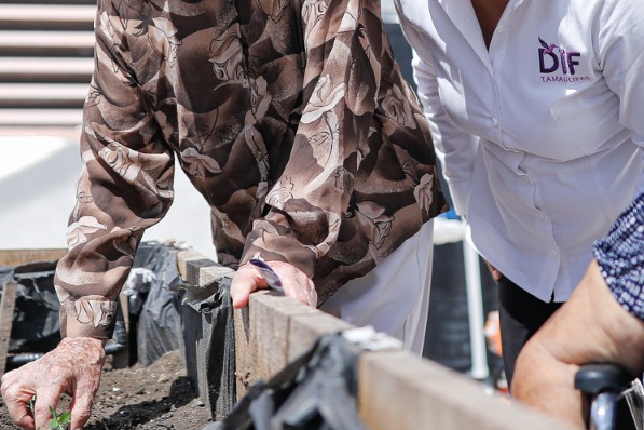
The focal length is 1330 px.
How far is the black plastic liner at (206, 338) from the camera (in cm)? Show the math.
Edge pixels: (207, 282), (216, 418)
Real span ≈ 29.4 cm
Span in pixels = √((216 − 207)² + (418 − 282)²) = 136 px
Distance = focal length × real span / span in pixels = 1330 × 29.4 / 136 = 287.5 cm
